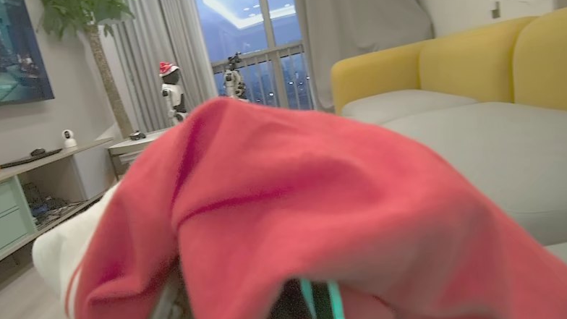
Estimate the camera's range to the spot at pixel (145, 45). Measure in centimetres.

Looks like 366.4 centimetres.

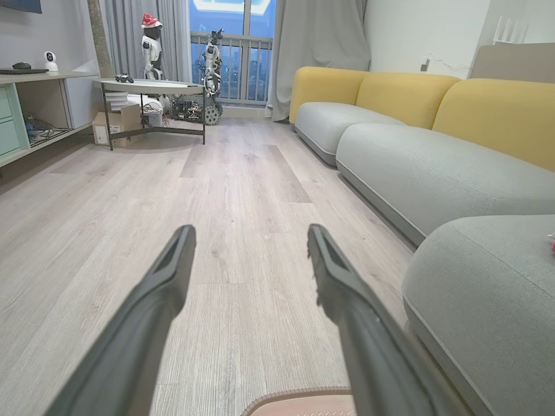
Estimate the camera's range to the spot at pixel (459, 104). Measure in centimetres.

Looks like 165.2 centimetres.

